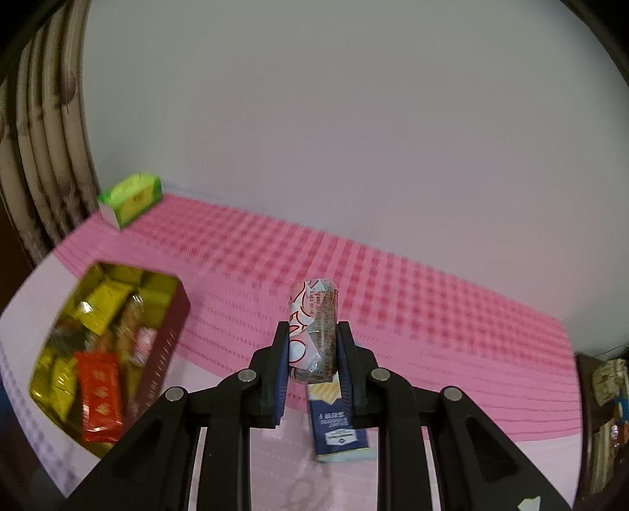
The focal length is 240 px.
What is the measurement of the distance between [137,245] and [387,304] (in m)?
0.435

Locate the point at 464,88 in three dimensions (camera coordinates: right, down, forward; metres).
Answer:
(0.211, -0.249, 0.216)

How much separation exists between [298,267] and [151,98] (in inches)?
19.74

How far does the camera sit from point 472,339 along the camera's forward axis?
11.86 inches

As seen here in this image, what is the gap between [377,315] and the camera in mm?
320

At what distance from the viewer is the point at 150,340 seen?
0.218 m

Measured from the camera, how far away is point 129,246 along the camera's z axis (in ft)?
1.146

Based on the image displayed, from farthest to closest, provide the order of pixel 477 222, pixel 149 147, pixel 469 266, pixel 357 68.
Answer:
1. pixel 149 147
2. pixel 469 266
3. pixel 477 222
4. pixel 357 68

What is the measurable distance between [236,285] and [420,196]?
0.311 m

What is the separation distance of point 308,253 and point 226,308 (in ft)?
0.525

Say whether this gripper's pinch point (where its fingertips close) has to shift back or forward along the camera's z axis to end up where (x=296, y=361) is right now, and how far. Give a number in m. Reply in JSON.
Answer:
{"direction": "back", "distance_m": 0.031}

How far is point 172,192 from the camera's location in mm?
490

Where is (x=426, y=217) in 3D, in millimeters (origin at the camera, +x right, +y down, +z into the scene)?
(189, -83, 367)

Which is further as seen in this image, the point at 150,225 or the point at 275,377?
the point at 150,225

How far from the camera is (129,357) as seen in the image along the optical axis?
0.199m

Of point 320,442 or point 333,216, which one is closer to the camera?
point 320,442

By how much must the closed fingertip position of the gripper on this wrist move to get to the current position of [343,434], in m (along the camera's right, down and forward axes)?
(0.028, 0.122, 0.061)

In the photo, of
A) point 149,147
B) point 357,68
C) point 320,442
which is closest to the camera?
point 320,442

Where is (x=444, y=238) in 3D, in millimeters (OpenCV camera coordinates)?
(229, -52, 376)

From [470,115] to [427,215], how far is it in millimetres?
184

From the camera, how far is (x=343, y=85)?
0.274 m

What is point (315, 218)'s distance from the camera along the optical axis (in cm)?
43.5

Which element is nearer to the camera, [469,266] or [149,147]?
[469,266]

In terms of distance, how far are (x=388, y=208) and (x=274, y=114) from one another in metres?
0.243

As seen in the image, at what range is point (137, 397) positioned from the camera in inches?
5.96

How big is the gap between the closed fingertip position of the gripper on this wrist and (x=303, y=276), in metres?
0.227

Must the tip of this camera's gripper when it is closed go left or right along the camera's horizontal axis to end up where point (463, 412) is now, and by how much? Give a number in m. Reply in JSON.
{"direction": "right", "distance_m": 0.045}
